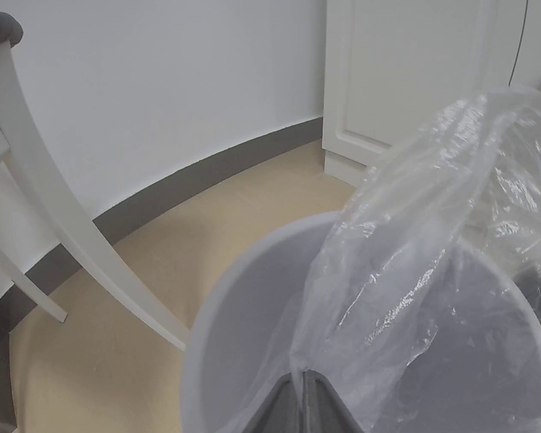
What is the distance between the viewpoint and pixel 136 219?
57.9 centimetres

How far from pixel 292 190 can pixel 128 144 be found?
44.4 centimetres

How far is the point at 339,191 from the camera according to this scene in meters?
0.616

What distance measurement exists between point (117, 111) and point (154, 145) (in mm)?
125

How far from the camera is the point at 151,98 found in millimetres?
484

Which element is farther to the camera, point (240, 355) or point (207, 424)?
point (240, 355)

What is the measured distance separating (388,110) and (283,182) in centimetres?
35.2

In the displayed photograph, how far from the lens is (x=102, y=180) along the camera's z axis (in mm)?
483

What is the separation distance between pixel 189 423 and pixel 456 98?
0.540 m

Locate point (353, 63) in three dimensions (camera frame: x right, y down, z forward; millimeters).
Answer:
(172, -354, 436)

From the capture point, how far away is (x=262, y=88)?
66.5 centimetres

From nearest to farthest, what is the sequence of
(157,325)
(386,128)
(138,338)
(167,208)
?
(157,325) < (138,338) < (386,128) < (167,208)

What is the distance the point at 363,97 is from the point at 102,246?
547 millimetres

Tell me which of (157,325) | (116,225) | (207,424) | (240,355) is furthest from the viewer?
(116,225)

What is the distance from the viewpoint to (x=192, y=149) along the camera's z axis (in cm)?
61.8

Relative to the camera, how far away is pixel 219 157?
0.680m

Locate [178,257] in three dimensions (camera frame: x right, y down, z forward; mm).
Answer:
(-210, 86, 483)

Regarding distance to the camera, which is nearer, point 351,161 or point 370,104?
point 370,104

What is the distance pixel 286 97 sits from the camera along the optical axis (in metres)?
0.735

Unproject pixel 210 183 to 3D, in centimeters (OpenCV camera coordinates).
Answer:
(-18.8, -10.6, 69.5)

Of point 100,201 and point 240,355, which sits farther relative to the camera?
point 100,201

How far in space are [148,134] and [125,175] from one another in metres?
0.115

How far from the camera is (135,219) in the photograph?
1.881ft
